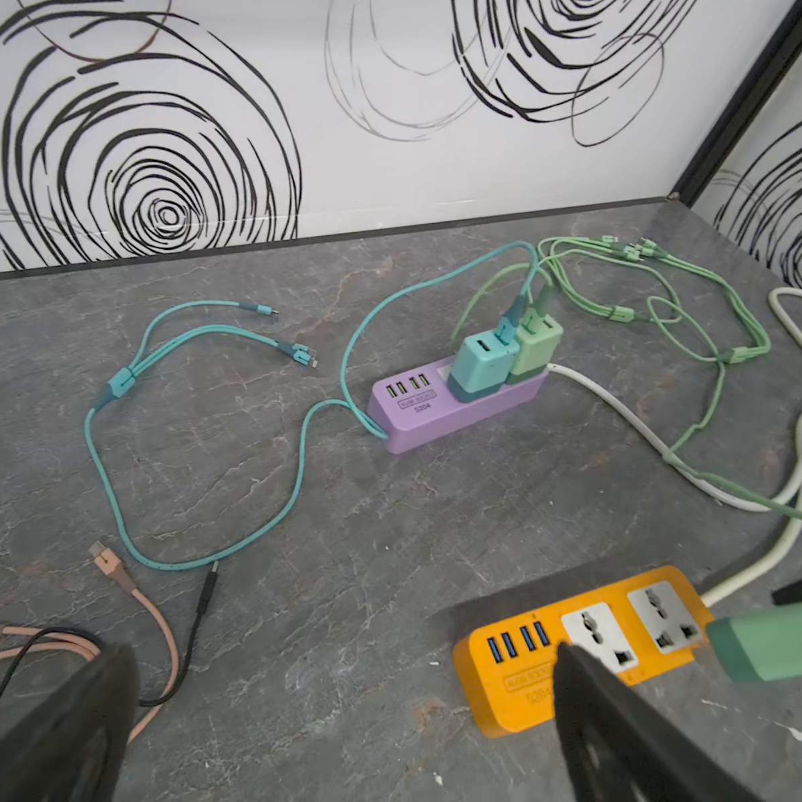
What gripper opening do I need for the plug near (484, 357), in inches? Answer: 1.7 in.
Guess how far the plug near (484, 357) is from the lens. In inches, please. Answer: 12.7 in.
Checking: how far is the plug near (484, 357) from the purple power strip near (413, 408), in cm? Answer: 6.4 cm.
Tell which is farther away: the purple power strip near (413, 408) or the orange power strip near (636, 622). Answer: The purple power strip.
